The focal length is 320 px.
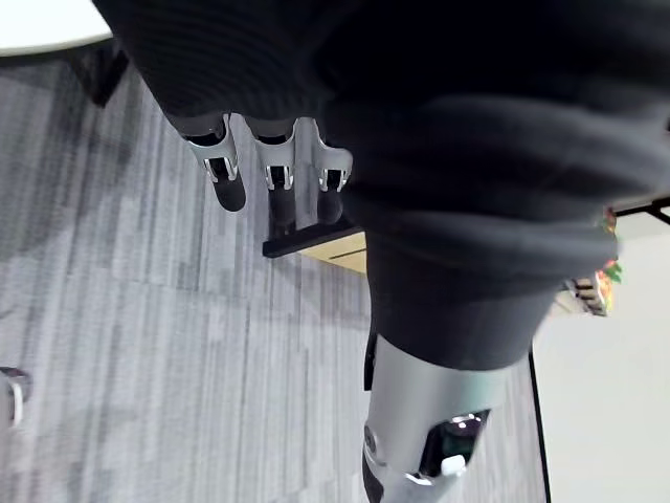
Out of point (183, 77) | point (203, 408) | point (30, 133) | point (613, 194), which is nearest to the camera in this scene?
point (613, 194)

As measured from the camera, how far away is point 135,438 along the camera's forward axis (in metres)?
0.60

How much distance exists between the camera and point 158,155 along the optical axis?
0.74 m

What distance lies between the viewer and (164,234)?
713 millimetres

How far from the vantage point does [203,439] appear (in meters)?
0.69

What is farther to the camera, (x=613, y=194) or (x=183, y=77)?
(x=183, y=77)

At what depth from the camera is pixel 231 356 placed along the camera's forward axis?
775 mm

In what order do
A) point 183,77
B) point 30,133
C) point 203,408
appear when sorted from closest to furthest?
point 183,77 → point 30,133 → point 203,408

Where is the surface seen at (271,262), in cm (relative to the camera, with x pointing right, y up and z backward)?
(-20.5, -0.1, -92.2)

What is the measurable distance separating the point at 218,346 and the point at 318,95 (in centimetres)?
78.5

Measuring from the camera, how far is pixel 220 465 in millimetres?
705

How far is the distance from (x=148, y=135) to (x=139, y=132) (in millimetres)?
17

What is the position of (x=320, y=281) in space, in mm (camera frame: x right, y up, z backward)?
(-71, -64, -1060)

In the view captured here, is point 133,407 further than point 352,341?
No

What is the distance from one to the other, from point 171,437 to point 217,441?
0.346 ft

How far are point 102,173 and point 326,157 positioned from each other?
0.72 meters

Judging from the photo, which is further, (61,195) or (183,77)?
(61,195)

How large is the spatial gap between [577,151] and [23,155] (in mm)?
800

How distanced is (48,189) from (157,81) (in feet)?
2.31

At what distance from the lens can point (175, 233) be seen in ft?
2.40

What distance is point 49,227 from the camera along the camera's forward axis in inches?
22.23

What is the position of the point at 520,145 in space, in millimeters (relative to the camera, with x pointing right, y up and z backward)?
(24, 16, -43)

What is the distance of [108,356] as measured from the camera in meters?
0.59
